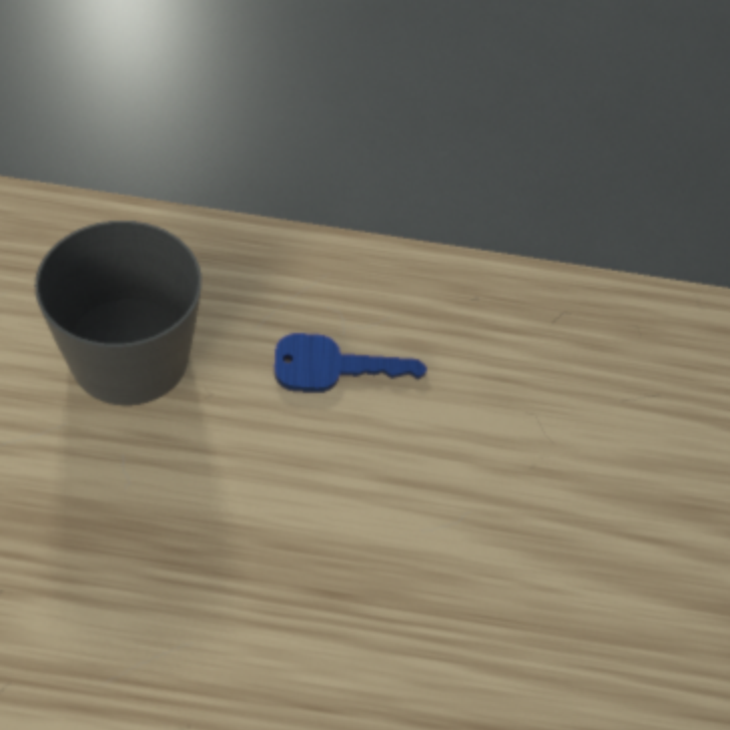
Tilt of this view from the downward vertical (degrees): 37
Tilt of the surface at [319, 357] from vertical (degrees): 90
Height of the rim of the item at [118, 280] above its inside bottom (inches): 1.4
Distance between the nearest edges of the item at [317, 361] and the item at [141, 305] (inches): 1.2
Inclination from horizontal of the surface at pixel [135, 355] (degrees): 84
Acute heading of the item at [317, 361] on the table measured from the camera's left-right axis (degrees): 0
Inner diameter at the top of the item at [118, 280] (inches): 2.0
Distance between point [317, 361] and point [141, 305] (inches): 2.7
